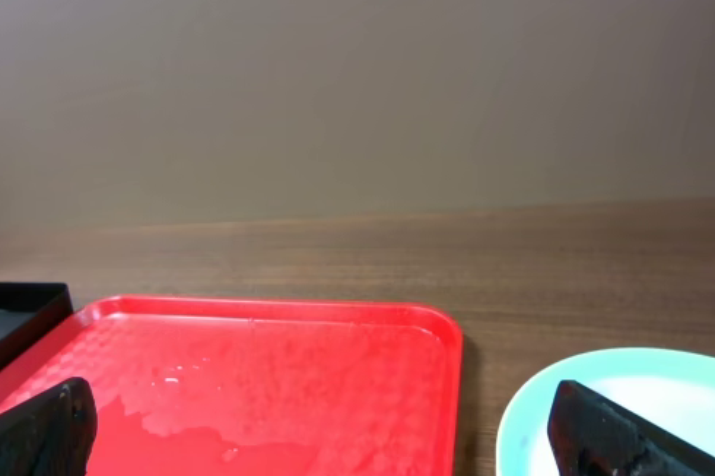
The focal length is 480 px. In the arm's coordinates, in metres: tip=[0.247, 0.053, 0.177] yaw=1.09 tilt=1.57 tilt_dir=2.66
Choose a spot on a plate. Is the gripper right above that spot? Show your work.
Plate: pixel (711, 399)
Where the gripper would land: below the image
Offset right in the image ≈ 0.202 m
Offset up in the image ≈ 0.143 m
Image right, in the arm's axes = (cos(yaw), sin(yaw)) = (cos(1.09), sin(1.09)) = (0.462, 0.887)
Image up, in the arm's axes = (-sin(yaw), cos(yaw)) = (-0.887, 0.462)
Move = offset right * image right + offset up * image up = 0.202 * (0.462, 0.887) + 0.143 * (-0.887, 0.462) = (-0.034, 0.245) m
Target = tip + move = (0.247, 0.053) + (-0.034, 0.245) = (0.213, 0.298) m
Distance to move = sqrt((-0.034)^2 + 0.245^2) = 0.247 m
Lined up (within 0.02 m)? 0.247 >= 0.02, so no
